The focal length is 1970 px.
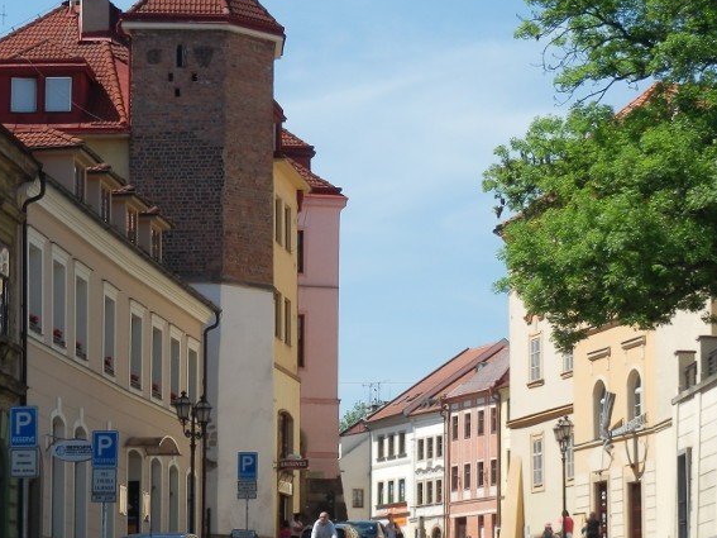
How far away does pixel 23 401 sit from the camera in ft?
131

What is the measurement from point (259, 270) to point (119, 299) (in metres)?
17.4

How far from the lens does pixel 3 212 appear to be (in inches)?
1534

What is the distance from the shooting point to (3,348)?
127 feet

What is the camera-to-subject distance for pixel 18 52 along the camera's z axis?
70625 millimetres

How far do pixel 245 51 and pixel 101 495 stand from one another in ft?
109

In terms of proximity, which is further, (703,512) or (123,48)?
(123,48)

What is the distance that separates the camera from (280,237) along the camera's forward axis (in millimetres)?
71512

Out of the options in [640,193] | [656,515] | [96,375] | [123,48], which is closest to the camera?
[640,193]

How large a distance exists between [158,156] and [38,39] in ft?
31.8

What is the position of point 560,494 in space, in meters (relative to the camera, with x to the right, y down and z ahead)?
(7.66, 8.52, 74.63)

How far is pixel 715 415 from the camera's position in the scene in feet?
161

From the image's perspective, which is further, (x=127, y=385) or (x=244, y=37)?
(x=244, y=37)

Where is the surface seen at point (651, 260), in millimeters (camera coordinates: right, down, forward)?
(5690, -172, 38278)

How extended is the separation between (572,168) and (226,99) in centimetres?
2710

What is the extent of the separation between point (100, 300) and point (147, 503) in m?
7.16

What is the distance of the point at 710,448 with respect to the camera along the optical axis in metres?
49.9

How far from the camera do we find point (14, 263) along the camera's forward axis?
39.9 meters

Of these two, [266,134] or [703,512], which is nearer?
[703,512]

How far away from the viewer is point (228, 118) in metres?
66.1

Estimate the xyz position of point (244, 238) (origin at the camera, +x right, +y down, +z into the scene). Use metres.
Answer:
(-3.83, -1.02, 66.39)

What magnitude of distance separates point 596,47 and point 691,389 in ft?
45.9

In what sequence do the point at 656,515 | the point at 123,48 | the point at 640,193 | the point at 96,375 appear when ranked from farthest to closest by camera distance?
1. the point at 123,48
2. the point at 656,515
3. the point at 96,375
4. the point at 640,193
